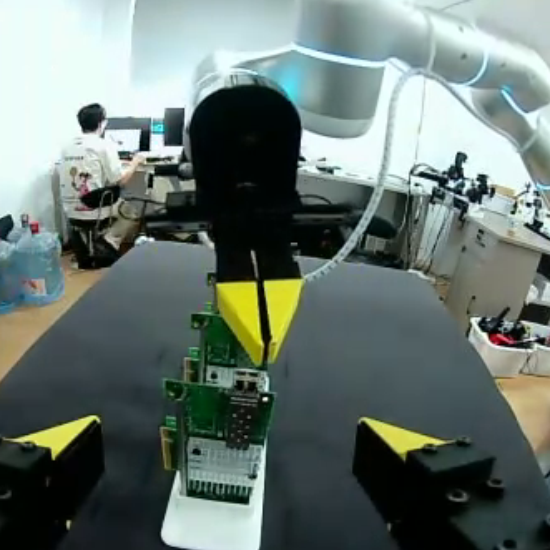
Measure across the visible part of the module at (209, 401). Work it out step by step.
True size ≈ 6.3 cm
Edges: (164, 393), (270, 414)
Size in the image = √((270 − 164)² + (414 − 393)²) = 108 px
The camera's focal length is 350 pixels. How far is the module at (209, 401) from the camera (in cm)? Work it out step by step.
Distance = focal length × true size ÷ size in the image = 350 × 6.3 ÷ 108 = 20.4 cm
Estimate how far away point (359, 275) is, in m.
0.727
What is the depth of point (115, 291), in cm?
59.5
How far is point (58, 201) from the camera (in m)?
2.708
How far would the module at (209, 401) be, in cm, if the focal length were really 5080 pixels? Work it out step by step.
Distance = focal length × true size ÷ size in the image = 5080 × 6.3 ÷ 108 = 296.3 cm
